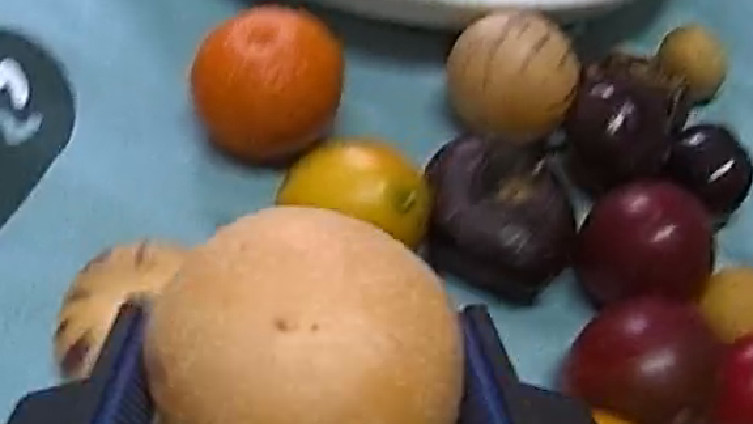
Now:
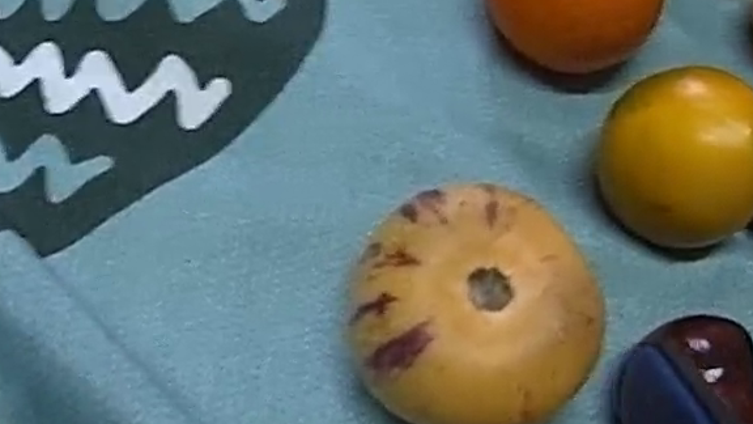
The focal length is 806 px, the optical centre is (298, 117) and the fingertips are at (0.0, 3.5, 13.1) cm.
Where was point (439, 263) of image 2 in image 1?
[101, 295]
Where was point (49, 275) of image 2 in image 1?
out of view
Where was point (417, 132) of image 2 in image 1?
[135, 216]
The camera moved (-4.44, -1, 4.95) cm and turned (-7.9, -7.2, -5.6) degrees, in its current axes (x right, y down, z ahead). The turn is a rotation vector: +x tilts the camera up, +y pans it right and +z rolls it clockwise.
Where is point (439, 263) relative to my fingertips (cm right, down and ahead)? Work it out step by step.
In image 1: (101, 295)
Lens distortion: small
Without the rotation = (101, 295) rotated by (7.9, 7.2, 5.6) degrees = (198, 164)
Parallax in x = 198 - 439 = -241 px
Pixels from centre = 198 - 298 = -100 px
Depth = (focal length * move right - pixels from centre * move ahead) / parallax = (806 * (-4.44) - (-100) * 4.95) / (-241) = (-3578.64 - (-495)) / (-241) = -3083.64 / (-241) = 12.8 cm
Right of the camera = (x - centre x) * depth / focal length = (439 - 298) * 12.8 / 806 = 2.2 cm
Down from the camera = (y - centre y) * depth / focal length = (263 - 117) * 12.8 / 806 = 2.3 cm
From the fingertips = (right, down, depth) - fingertips = (2.2, 2.3, 12.8) - (0.0, 3.5, 13.1) = (2.2, -1.2, -0.3) cm
Is that point where the fingertips would close? maybe
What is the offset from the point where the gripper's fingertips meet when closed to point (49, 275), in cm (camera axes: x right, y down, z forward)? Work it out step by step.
In image 1: out of view, so can't triangulate
Depth ≈ 13.9 cm
Right of the camera ≈ -4.5 cm
Down from the camera ≈ 2.9 cm
From the fingertips = (right, down, depth) - fingertips = (-4.5, 2.9, 13.9) - (0.0, 3.5, 13.1) = (-4.5, -0.6, 0.8) cm
Is that point where the fingertips would close? maybe
